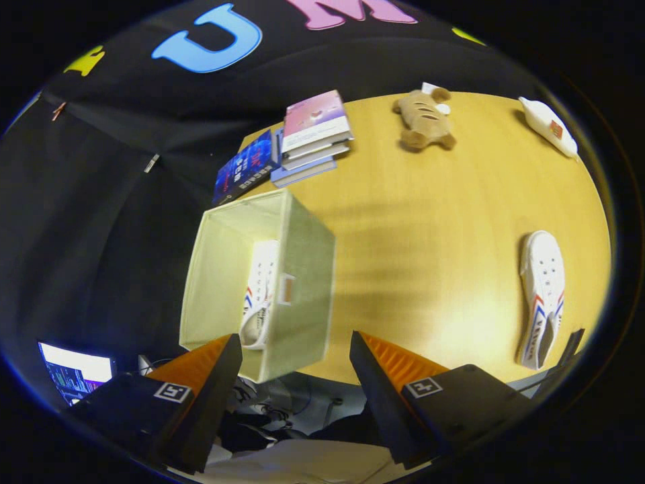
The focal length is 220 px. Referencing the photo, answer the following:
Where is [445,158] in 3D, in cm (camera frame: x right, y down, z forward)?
(26.3, -19.8, 37.8)

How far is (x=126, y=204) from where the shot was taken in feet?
2.29

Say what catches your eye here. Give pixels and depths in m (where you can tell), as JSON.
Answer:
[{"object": "brown plush toy", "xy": [424, 119], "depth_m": 0.357}, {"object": "dark blue book", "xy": [245, 167], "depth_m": 0.551}, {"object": "pale green fabric storage box", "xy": [304, 269], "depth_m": 0.305}, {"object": "white packet", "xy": [547, 125]}, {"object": "wooden table", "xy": [432, 228], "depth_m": 0.352}, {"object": "lit screen", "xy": [74, 373]}]

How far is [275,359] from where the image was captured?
0.22 metres

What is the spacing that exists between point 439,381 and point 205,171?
1.26 m

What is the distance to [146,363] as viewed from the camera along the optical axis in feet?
1.79

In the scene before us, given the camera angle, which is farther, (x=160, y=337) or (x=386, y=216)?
(x=160, y=337)

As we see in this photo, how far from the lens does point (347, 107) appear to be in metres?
0.57

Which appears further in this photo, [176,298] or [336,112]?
[176,298]

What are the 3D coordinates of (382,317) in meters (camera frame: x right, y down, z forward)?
(0.102, 0.141, 0.335)

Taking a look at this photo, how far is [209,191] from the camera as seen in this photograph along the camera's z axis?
1.08 meters

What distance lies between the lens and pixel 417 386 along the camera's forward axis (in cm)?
6.6

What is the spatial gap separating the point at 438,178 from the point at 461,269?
0.20 meters

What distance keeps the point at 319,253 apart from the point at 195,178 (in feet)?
3.42

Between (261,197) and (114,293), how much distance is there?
2.948ft

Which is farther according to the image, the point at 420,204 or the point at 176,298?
the point at 176,298

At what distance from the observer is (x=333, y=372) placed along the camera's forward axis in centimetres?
32.9

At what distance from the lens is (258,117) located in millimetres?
731
